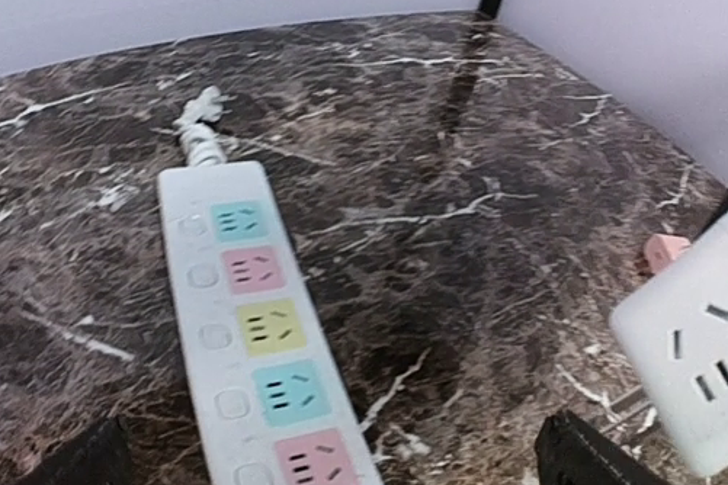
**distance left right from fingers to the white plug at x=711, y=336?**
Right by 9.3 centimetres

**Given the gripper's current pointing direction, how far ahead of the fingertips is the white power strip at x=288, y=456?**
8.1 centimetres

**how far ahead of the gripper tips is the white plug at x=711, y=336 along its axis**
1.0 centimetres

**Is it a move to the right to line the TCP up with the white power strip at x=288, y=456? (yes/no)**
No

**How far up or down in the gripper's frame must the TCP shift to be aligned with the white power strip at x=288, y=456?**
Down by 11.9 centimetres

